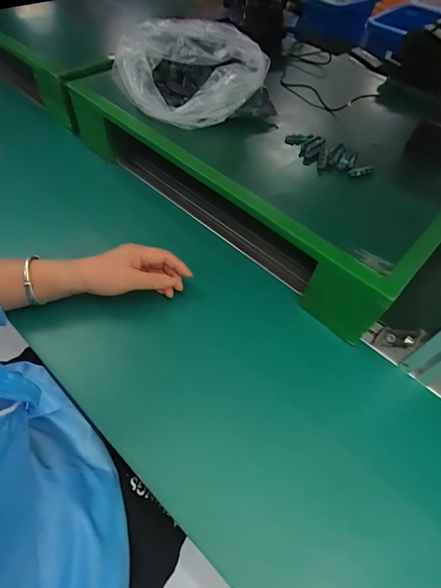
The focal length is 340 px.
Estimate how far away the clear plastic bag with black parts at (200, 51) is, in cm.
52.5
